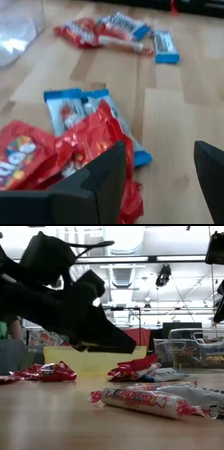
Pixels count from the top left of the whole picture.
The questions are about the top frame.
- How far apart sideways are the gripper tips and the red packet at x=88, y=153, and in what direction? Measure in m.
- Left 0.045 metres.
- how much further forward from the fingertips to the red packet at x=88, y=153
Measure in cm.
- 1.7 centimetres.
